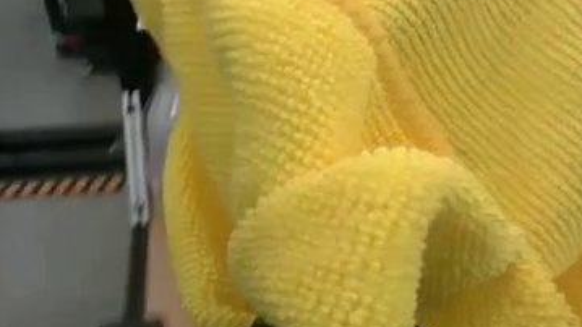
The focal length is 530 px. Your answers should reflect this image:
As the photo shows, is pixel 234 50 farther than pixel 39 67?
No

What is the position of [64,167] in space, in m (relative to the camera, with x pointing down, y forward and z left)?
(0.006, 0.658, 0.285)

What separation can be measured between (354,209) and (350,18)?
3.8 cm

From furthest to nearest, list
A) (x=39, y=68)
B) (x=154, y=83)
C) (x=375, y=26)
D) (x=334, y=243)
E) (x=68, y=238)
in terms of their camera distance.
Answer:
(x=39, y=68), (x=68, y=238), (x=154, y=83), (x=375, y=26), (x=334, y=243)

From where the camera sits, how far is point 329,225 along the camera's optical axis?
78 mm

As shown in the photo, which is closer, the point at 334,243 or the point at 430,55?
the point at 334,243

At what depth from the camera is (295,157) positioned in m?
0.086

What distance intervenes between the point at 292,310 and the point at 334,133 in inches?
1.18

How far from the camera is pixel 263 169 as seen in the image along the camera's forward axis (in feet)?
0.288

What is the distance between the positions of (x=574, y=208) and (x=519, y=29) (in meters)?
0.037

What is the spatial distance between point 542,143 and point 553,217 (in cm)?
1.5

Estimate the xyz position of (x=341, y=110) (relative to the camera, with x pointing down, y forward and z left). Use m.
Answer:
(-0.009, 0.090, -0.008)

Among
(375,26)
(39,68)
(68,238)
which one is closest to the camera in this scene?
(375,26)

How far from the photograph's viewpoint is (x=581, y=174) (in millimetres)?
106

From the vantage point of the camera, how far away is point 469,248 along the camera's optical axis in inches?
3.51

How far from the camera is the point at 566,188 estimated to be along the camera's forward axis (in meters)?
0.106

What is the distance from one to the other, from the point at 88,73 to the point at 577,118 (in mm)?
2717

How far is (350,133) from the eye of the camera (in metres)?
0.090

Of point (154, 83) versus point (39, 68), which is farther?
point (39, 68)

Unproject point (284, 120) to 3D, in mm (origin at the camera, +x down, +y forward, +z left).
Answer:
(-7, 88, 1)

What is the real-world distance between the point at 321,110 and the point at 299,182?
0.043 ft

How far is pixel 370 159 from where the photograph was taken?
0.273 ft

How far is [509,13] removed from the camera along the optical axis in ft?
0.349
